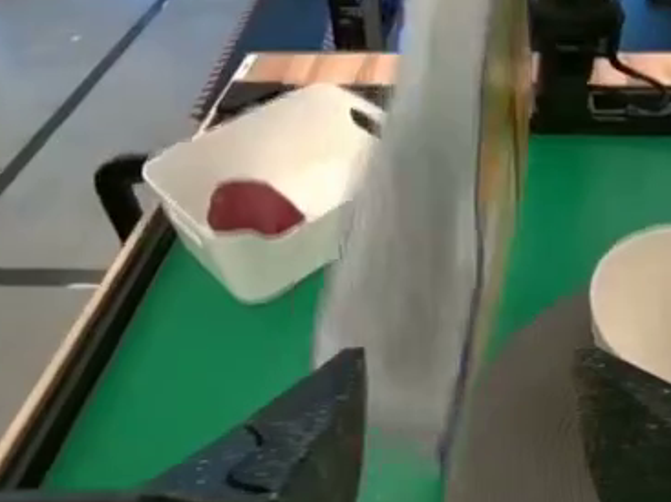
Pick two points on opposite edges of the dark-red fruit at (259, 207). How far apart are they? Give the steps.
True size ≈ 7.3 cm
Edges: (210, 203), (301, 212)
Size in pixels = √((301 - 210)² + (212 - 203)²) = 91 px
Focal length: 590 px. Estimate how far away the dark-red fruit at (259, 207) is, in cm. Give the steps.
Distance = focal length · true size / size in pixels = 590 · 7.3 / 91 = 47.3 cm
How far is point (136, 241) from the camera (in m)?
0.515
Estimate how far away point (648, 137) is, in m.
0.615
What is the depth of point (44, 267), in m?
1.716
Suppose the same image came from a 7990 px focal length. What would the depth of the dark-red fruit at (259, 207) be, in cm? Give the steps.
Distance = focal length · true size / size in pixels = 7990 · 7.3 / 91 = 641.0 cm
